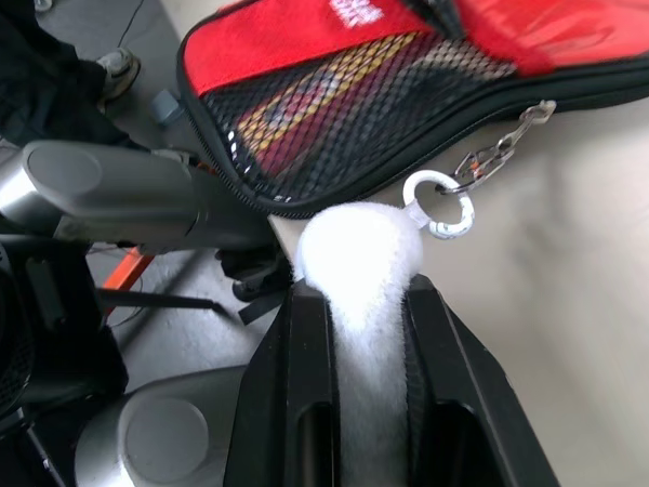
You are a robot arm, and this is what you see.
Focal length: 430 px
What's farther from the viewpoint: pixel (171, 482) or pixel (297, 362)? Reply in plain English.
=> Pixel (171, 482) is farther.
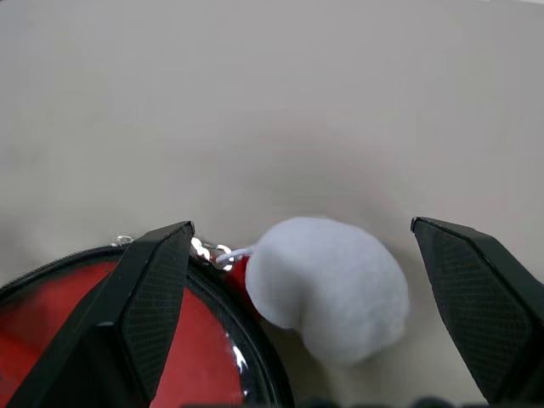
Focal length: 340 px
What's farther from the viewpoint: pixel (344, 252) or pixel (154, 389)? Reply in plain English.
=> Pixel (344, 252) is farther.
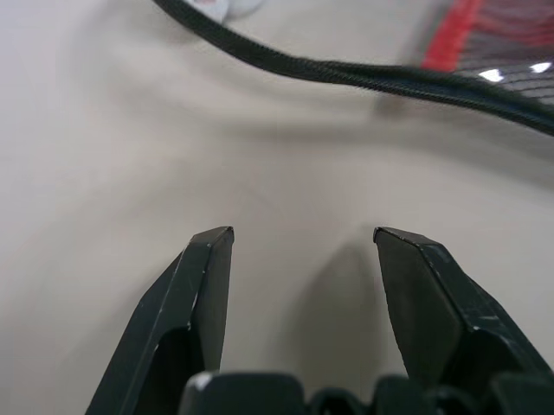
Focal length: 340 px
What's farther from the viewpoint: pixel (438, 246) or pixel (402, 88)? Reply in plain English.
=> Pixel (402, 88) is farther.
